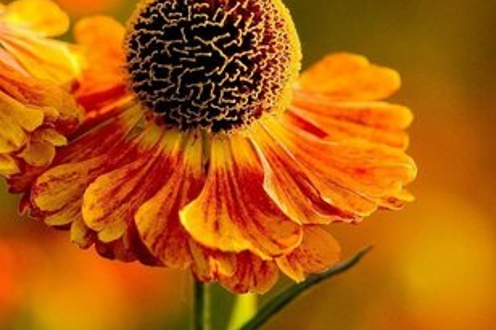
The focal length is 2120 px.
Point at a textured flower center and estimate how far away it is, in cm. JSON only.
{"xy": [211, 50], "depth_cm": 26.6}
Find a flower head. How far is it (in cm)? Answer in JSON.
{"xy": [221, 139], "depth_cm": 26.7}
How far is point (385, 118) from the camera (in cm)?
26.9
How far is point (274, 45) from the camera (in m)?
0.27
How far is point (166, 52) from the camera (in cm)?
26.3
